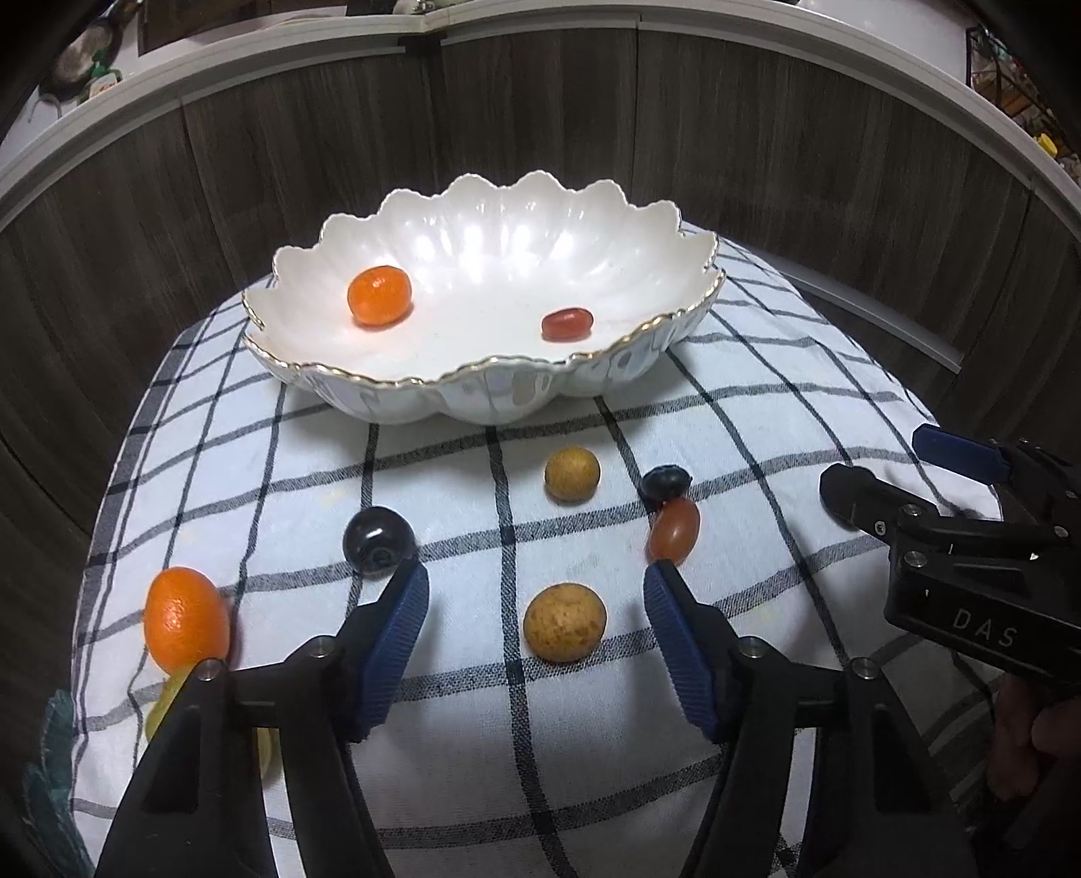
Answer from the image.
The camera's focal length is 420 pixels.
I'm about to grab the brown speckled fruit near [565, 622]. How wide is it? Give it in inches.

about 1.1 in

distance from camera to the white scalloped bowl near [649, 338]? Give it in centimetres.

about 14.5 cm

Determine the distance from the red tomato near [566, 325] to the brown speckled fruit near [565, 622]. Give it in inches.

about 6.5 in

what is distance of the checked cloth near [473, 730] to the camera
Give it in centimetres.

about 11.4 cm

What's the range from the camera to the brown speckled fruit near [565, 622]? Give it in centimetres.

about 11.9 cm

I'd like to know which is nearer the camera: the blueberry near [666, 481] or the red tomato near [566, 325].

the blueberry

